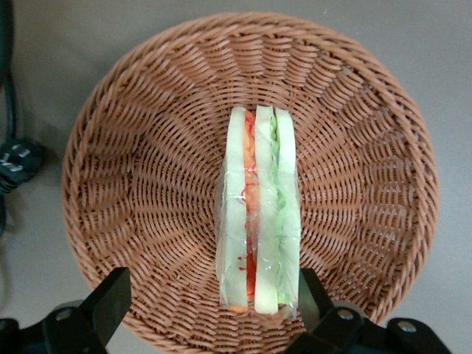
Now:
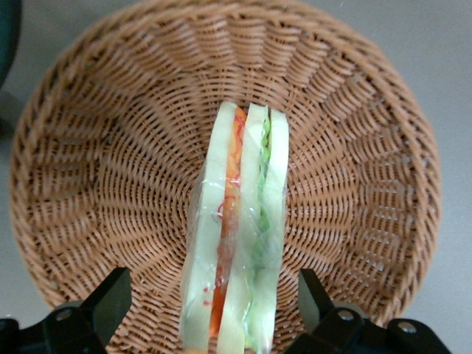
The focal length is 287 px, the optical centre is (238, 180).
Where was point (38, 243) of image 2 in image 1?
[89, 248]
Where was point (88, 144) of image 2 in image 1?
[122, 159]
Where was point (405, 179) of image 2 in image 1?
[401, 154]
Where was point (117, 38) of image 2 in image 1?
[141, 66]
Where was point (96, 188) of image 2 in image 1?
[131, 197]
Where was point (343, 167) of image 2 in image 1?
[346, 152]
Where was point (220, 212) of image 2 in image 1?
[244, 196]
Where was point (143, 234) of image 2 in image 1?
[175, 233]
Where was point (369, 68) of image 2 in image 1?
[355, 62]
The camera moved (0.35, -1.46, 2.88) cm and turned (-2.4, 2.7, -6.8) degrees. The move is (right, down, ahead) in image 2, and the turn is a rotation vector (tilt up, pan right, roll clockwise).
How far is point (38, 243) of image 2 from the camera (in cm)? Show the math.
Match in image 1: (89, 248)
Lens distortion: small
Without the rotation = (89, 248) rotated by (2.4, -2.7, 6.8) degrees = (66, 218)
Parallax in x = 66 - 38 = 28 px
Pixels from centre = 66 - 238 = -172 px
Depth = (focal length * move right - pixels from centre * move ahead) / parallax = (287 * 0.35 - (-172) * 2.88) / 28 = (100.45 - (-495.36)) / 28 = 595.81 / 28 = 21.3 cm
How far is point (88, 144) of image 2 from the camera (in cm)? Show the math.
Match in image 1: (122, 159)
Lens distortion: small
Without the rotation = (122, 159) rotated by (2.4, -2.7, 6.8) degrees = (109, 132)
Parallax in x = 109 - 88 = 21 px
Pixels from centre = 109 - 238 = -129 px
Depth = (focal length * move right - pixels from centre * move ahead) / parallax = (287 * 0.35 - (-129) * 2.88) / 21 = (100.45 - (-371.52)) / 21 = 471.97 / 21 = 22.5 cm
